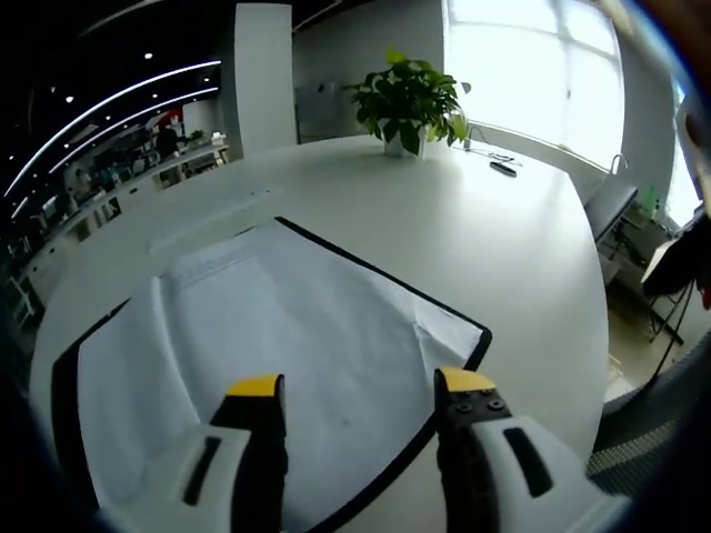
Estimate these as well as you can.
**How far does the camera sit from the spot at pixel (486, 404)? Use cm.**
approx. 6.6 cm

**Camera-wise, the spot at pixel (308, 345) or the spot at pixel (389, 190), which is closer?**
the spot at pixel (308, 345)

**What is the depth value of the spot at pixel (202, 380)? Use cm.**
approx. 12.4 cm

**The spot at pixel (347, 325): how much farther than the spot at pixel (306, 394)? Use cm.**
approx. 4.3 cm

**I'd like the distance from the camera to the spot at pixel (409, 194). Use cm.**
approx. 39.9 cm

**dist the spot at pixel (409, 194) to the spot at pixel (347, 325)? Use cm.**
approx. 30.4 cm

